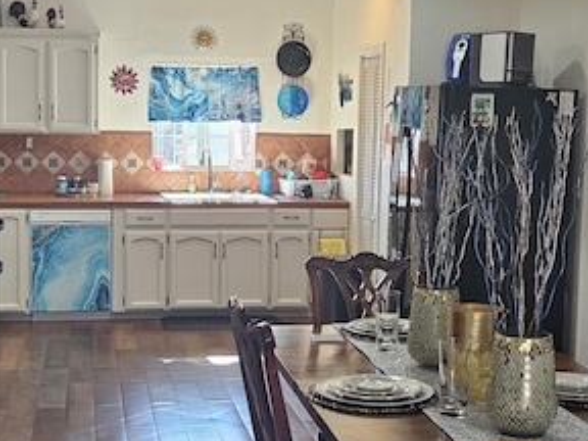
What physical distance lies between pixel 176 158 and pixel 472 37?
3.06 metres

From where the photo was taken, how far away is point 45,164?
831 centimetres

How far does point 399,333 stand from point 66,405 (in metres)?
2.51

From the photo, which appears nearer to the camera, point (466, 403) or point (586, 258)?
point (466, 403)

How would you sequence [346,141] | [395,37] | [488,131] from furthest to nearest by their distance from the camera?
[346,141] > [395,37] > [488,131]

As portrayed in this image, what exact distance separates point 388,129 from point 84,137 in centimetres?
268

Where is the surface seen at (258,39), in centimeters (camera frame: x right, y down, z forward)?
(-28, -140, 853)

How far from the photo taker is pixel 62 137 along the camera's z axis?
8315mm

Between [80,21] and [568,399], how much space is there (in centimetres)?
602

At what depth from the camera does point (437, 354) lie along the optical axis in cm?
322

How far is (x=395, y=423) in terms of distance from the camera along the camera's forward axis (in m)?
2.76

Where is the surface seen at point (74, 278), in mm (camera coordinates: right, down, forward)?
(-1572, 417, 7811)

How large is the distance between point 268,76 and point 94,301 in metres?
2.22

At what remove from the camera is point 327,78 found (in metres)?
8.66

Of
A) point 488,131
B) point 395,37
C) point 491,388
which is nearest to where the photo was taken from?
point 491,388

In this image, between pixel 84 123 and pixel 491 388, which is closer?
pixel 491 388

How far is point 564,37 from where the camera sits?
20.4ft

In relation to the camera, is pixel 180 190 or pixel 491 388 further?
pixel 180 190

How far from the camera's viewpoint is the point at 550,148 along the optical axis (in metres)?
6.00

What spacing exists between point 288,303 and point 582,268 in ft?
8.82

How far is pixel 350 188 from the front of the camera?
26.5ft

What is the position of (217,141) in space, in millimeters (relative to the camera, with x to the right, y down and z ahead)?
(-604, -617, 8640)

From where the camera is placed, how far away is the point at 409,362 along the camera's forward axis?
3.36m
